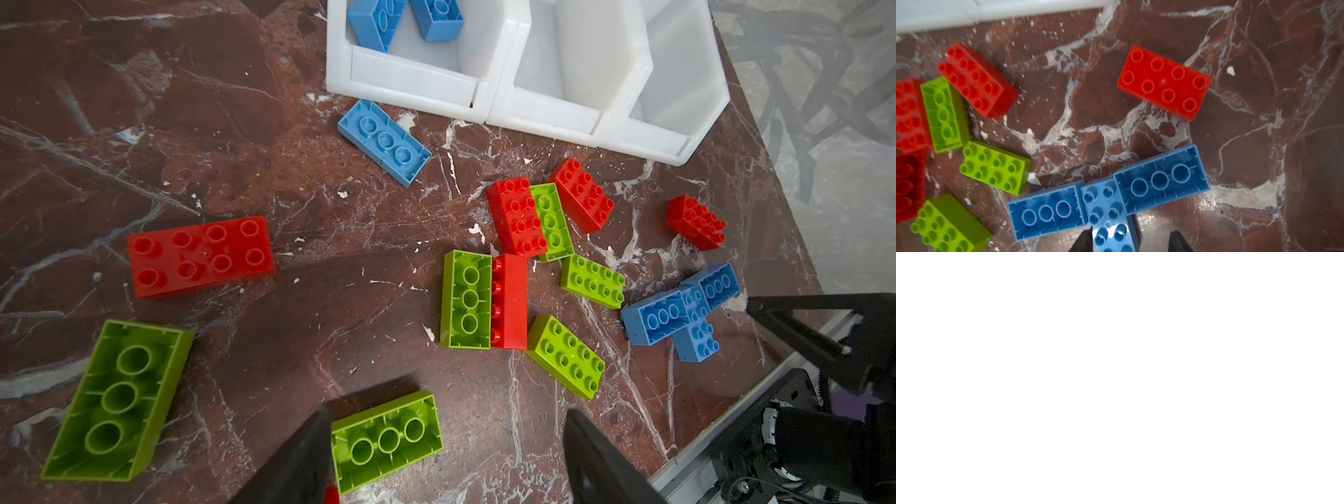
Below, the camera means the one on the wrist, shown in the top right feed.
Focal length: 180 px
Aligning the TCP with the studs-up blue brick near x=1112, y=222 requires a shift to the left.
